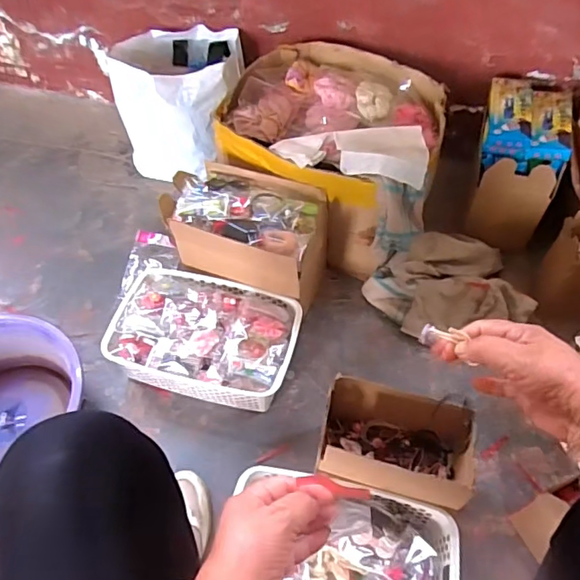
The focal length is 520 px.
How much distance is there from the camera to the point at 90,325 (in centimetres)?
97.0

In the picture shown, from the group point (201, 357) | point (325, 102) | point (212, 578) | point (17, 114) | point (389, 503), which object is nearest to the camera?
point (212, 578)

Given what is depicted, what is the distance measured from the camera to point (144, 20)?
3.708 feet

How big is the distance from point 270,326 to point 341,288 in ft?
0.70

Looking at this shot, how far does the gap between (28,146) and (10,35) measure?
0.27 meters

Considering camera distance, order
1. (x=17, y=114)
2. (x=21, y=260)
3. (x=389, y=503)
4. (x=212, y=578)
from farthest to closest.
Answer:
(x=17, y=114) > (x=21, y=260) > (x=389, y=503) > (x=212, y=578)

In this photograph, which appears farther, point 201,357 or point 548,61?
point 548,61

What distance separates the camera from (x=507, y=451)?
836 mm

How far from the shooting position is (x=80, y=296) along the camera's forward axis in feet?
3.29

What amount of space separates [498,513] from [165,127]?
93.3cm

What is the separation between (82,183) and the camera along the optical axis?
118.5 centimetres

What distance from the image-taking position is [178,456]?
2.671 feet

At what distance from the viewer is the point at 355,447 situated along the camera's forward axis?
0.78 m

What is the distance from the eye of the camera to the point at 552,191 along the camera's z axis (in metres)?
0.94

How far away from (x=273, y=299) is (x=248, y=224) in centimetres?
14.6

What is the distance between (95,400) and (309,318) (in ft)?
1.31

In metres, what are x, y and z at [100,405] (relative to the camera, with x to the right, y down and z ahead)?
(-0.323, 0.196, 0.879)

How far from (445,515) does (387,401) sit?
0.537 ft

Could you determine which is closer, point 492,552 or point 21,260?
point 492,552

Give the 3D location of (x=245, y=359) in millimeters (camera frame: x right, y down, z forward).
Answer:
(-71, 110, 821)

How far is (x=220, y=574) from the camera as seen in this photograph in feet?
1.06

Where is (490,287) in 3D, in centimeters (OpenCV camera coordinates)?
(35.9, -0.4, 92.5)
